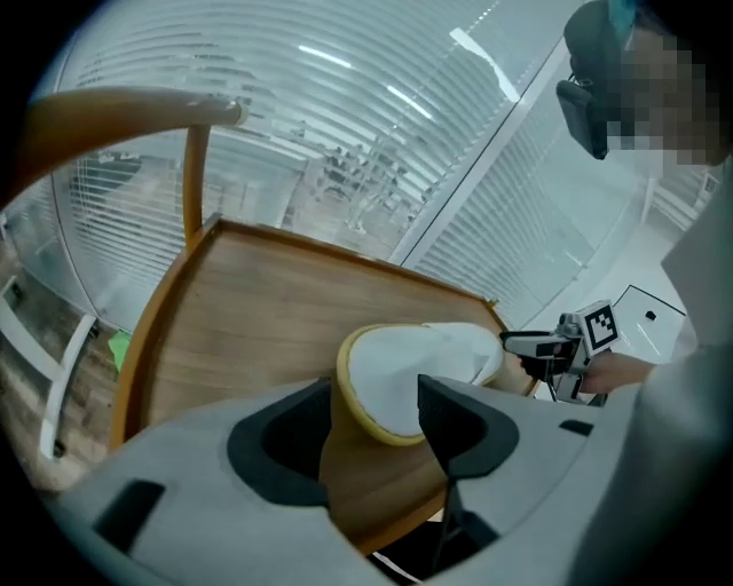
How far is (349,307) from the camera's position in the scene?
0.186 metres

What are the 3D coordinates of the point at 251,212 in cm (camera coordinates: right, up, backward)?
(-22.1, 15.2, -26.4)

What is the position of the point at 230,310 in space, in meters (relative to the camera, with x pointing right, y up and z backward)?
(-0.111, -0.013, -0.114)

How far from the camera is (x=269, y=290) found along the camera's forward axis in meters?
0.146

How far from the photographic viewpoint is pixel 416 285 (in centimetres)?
30.0

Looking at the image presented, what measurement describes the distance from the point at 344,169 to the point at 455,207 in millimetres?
240

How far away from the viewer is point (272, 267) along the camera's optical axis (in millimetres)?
162

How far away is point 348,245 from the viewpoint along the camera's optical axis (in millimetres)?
361

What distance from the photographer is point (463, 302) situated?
0.372m

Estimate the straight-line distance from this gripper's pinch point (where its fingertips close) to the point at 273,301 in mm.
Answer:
110

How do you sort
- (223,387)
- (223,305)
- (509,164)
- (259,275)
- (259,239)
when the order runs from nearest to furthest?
(223,387) < (223,305) < (259,275) < (259,239) < (509,164)

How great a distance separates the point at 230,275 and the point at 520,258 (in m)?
0.756

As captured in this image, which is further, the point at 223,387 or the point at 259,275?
the point at 259,275

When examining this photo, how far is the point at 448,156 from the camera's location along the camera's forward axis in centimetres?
25.9

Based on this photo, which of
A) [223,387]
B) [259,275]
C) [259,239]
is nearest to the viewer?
[223,387]

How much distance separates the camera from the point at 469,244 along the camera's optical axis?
0.412m

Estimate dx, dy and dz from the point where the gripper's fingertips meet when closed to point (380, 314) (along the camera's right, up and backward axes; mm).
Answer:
(3, 30, -95)

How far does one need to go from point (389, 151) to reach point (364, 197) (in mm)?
93

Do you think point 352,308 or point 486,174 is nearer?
point 352,308

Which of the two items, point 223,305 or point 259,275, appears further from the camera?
point 259,275

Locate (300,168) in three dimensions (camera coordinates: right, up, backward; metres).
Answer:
(-0.117, 0.209, -0.238)

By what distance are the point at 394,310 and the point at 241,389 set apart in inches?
7.16

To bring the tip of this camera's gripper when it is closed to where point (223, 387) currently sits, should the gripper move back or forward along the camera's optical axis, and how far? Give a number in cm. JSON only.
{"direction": "back", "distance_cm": 2.7}

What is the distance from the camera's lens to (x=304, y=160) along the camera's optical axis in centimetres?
23.0

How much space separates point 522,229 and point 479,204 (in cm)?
22.4

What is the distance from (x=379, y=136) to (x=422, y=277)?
25.7 cm

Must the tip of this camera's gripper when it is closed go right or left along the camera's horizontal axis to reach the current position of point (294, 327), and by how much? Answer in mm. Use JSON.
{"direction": "left", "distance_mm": 73}
